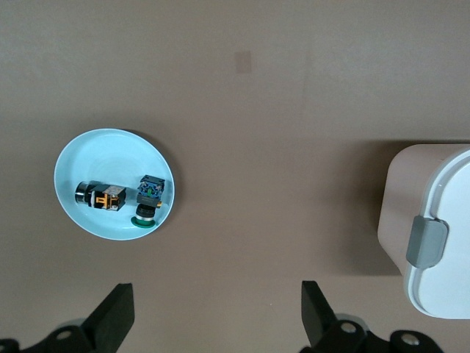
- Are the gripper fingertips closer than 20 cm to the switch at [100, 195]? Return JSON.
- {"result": false}
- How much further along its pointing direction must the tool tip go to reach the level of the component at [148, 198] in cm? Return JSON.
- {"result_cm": 27.6}
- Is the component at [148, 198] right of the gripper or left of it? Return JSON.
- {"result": "left"}
